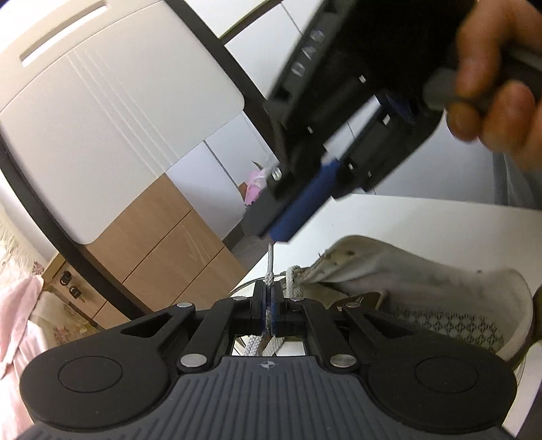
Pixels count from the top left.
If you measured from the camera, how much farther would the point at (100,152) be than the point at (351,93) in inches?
6.4 inches
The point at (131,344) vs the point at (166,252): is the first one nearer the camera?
Yes
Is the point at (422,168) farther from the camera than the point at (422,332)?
Yes
